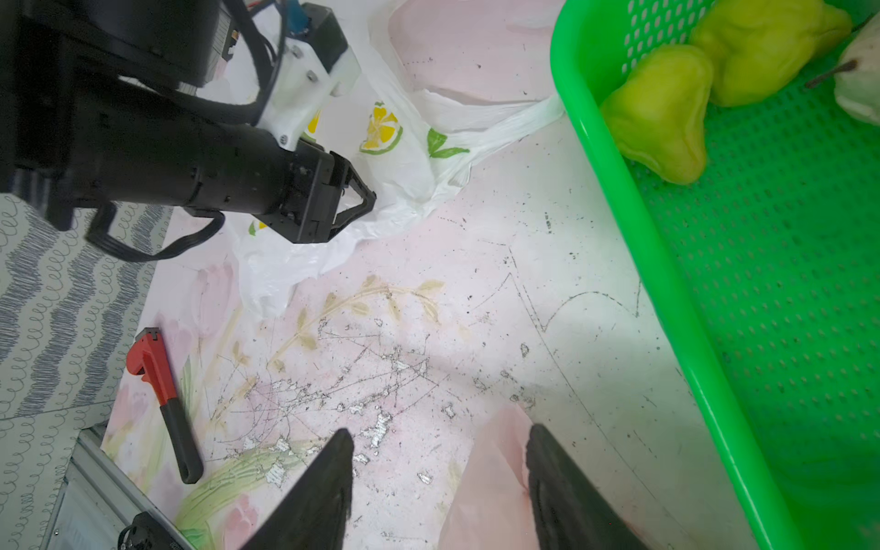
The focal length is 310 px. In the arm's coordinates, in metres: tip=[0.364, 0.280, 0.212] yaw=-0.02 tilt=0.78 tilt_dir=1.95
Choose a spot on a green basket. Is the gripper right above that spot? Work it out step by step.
Green basket: at (668, 266)
Where the gripper would land: (516, 383)
Offset right in the picture ≈ 0.094 m
Offset up in the picture ≈ 0.067 m
Picture right, in the arm's axes = (cos(yaw), sin(yaw)) = (cos(-0.02), sin(-0.02)) = (1.000, -0.020)
Picture up, in the arm's axes = (-sin(yaw), cos(yaw)) = (0.020, 1.000)
Move = offset right × picture right + offset up × picture up = 0.094 × (1.000, -0.020) + 0.067 × (0.020, 1.000) = (0.095, 0.065) m
New position = tip + move = (0.364, 0.280) + (0.095, 0.065) = (0.459, 0.345) m
Distance to move = √(0.095² + 0.065²) = 0.115 m
Lined up (within 0.02 m)? 0.115 ≥ 0.02, so no
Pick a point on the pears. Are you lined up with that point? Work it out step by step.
Pears: at (661, 113)
Where the gripper would land: (516, 383)
Offset right in the picture ≈ 0.114 m
Offset up in the picture ≈ 0.171 m
Picture right, in the arm's axes = (cos(yaw), sin(yaw)) = (cos(-0.02), sin(-0.02)) = (1.000, -0.020)
Picture up, in the arm's axes = (-sin(yaw), cos(yaw)) = (0.020, 1.000)
Move = offset right × picture right + offset up × picture up = 0.114 × (1.000, -0.020) + 0.171 × (0.020, 1.000) = (0.117, 0.169) m
New position = tip + move = (0.364, 0.280) + (0.117, 0.169) = (0.481, 0.449) m
Distance to move = √(0.117² + 0.169²) = 0.206 m
Lined up (within 0.02 m)? 0.206 ≥ 0.02, so no
